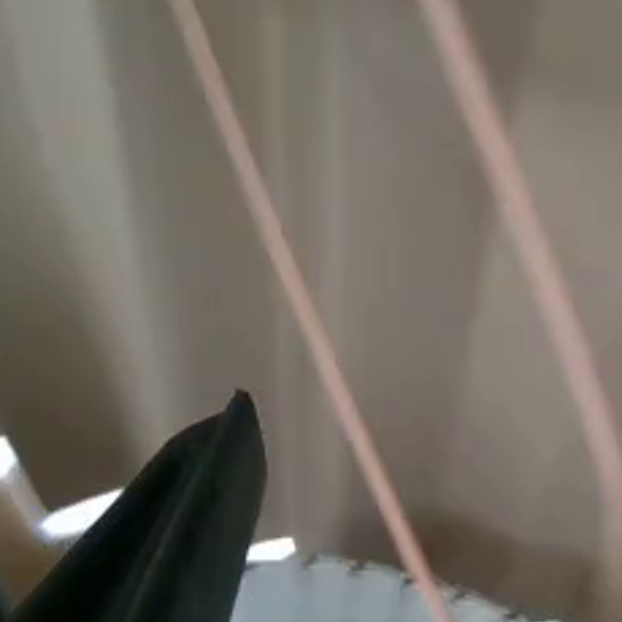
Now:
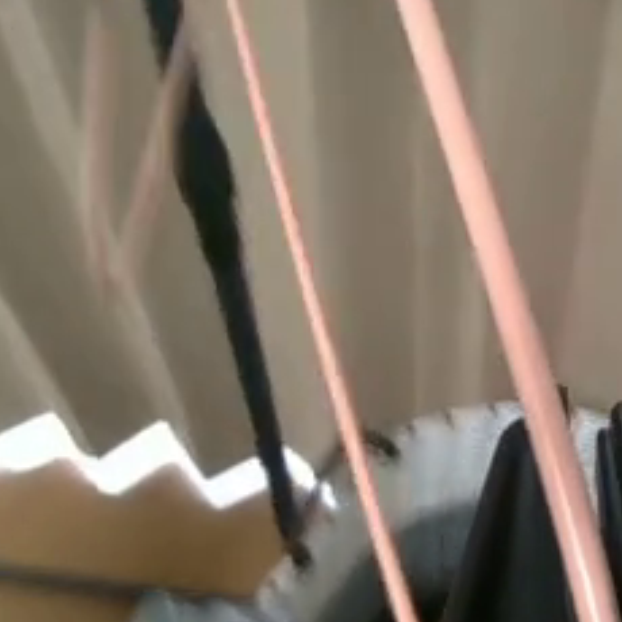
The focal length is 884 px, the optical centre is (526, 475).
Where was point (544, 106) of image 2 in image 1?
[406, 225]
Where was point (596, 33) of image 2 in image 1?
[473, 153]
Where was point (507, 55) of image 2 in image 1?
[353, 156]
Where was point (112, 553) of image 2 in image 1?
out of view
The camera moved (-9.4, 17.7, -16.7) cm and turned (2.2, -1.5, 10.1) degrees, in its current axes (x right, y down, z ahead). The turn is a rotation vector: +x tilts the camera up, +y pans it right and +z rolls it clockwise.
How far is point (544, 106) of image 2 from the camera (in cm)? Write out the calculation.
Same point in image 1: (406, 225)
Lens distortion: small
Without the rotation = (406, 225) rotated by (-2.2, 1.5, -10.1) degrees = (392, 284)
Disparity in y = 284 - 106 = 178 px
Pixels from centre = 284 - 475 = -191 px
Depth = (focal length * move down - pixels from centre * move ahead) / disparity = (884 * 17.7 - (-191) * (-16.7)) / 178 = (15646.8 - 3189.7) / 178 = 12457.1 / 178 = 70.0 cm
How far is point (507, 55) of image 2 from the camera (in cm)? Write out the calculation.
Same point in image 1: (353, 156)
Lens distortion: small
Without the rotation = (353, 156) rotated by (-2.2, 1.5, -10.1) degrees = (330, 228)
Disparity in x = 330 - 507 = -177 px
Pixels from centre = 330 - 526 = -196 px
Depth = (focal length * move right - pixels from centre * move ahead) / disparity = (884 * (-9.4) - (-196) * (-16.7)) / (-177) = (-8309.6 - 3273.2) / (-177) = -11582.8 / (-177) = 65.4 cm
